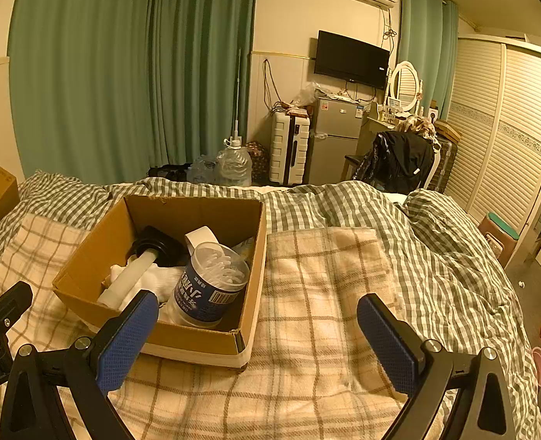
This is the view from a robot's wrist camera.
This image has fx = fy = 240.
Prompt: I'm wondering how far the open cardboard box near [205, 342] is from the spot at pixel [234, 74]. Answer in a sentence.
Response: The real-world distance between the spot at pixel [234, 74] and the open cardboard box near [205, 342] is approximately 225.1 cm.

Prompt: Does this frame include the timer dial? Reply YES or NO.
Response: NO

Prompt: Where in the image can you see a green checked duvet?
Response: [434, 243]

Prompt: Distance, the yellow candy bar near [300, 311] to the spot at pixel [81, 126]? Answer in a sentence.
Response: No yellow candy bar in view, so I can't say.

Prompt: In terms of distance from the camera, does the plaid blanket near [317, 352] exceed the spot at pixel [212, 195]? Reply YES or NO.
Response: NO

